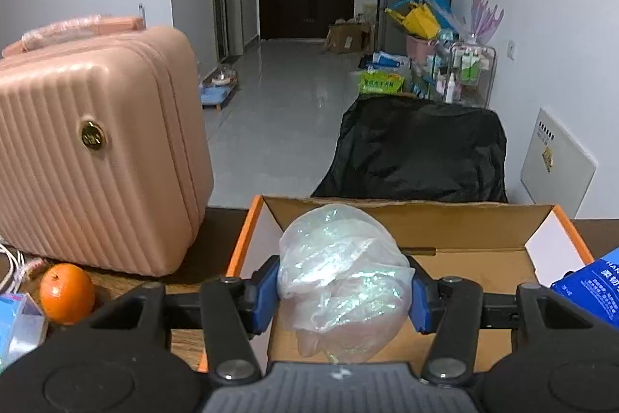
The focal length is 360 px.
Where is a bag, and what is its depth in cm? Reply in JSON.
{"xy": [399, 149], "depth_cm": 108.3}
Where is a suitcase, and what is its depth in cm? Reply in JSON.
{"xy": [82, 140], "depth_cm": 23.3}
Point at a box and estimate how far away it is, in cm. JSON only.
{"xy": [493, 245], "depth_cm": 38.6}
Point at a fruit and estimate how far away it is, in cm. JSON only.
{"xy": [66, 284], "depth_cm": 25.9}
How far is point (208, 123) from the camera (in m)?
2.37
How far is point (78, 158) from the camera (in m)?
0.24
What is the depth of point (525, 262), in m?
0.37
